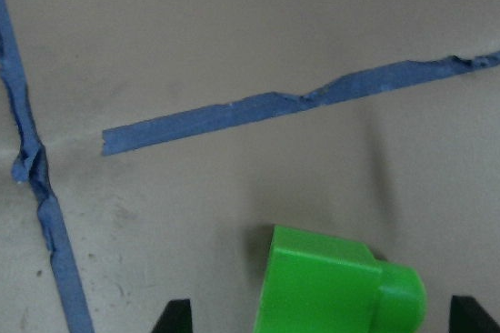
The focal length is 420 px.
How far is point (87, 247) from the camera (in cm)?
17.4
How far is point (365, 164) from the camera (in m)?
0.171
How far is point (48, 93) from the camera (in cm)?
16.9
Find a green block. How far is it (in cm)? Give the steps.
Pixel: (331, 296)
Edges: (261, 298), (415, 330)
Apparent span = √((415 - 261)² + (330 - 298)²) = 157 px
Actual span ≈ 5.7 cm
Depth = focal length × actual span / apparent span = 420 × 5.7 / 157 = 15.2 cm
